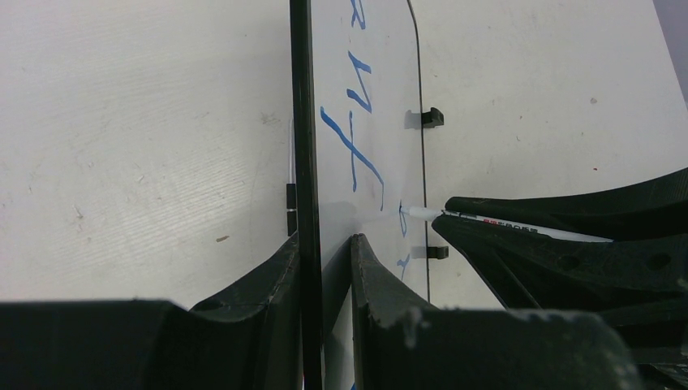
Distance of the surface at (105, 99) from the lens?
Roughly 0.320 metres.
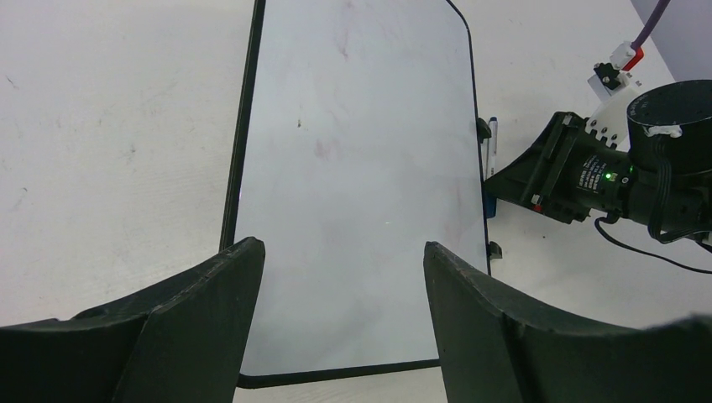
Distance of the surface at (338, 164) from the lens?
Roughly 0.252 metres.
